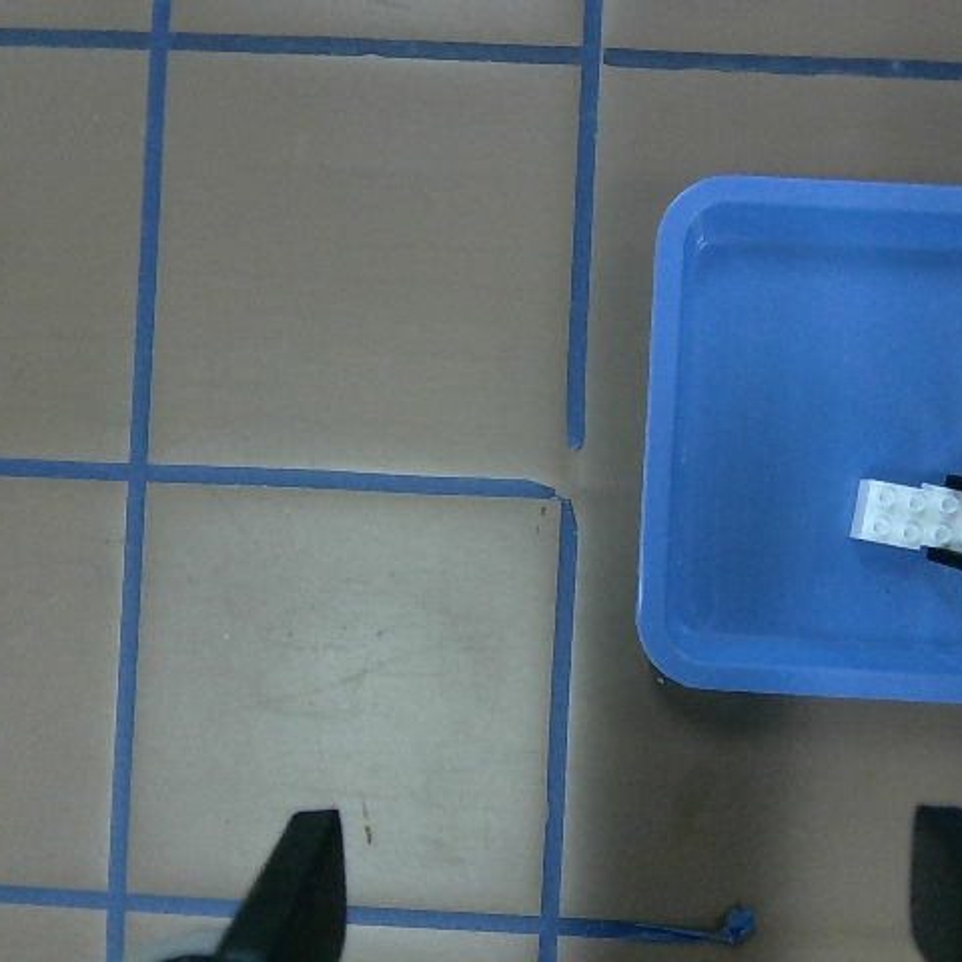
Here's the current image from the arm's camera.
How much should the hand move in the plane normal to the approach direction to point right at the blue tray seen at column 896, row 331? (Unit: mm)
Go 169 millimeters to the right and 101 millimeters up.

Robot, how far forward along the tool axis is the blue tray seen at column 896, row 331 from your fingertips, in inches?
Close to 14.3 inches.

